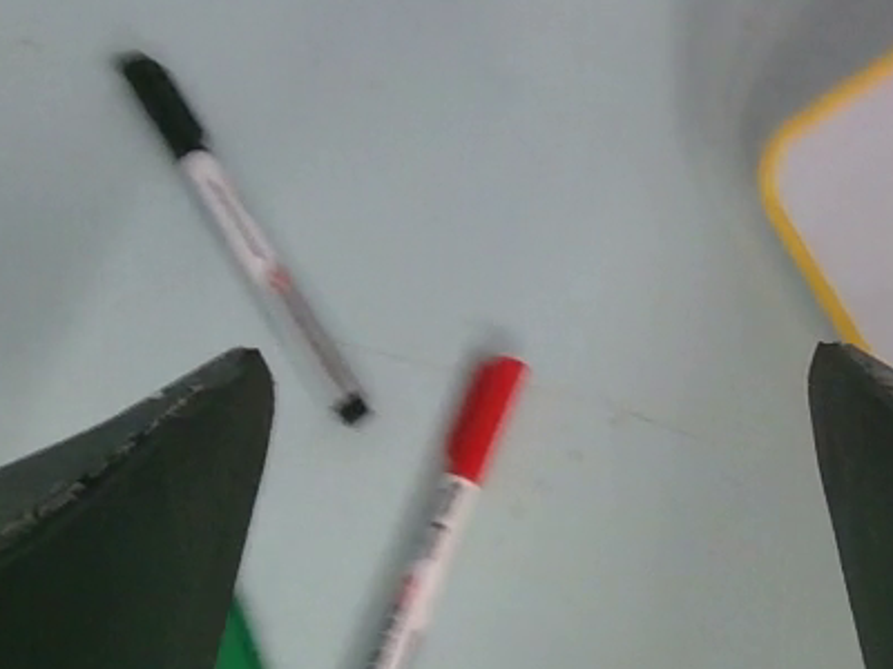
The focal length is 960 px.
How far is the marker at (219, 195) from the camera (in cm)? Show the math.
Actual span ≈ 14.3 cm
Edge pixels: (132, 53), (358, 420)
Span in pixels = √((358 - 132)² + (420 - 53)²) = 431 px
Distance from the camera = focal length · actual span / span in pixels = 960 · 14.3 / 431 = 31.9 cm
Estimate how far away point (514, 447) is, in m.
0.31
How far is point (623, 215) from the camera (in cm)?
35.2
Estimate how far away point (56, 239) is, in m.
0.29
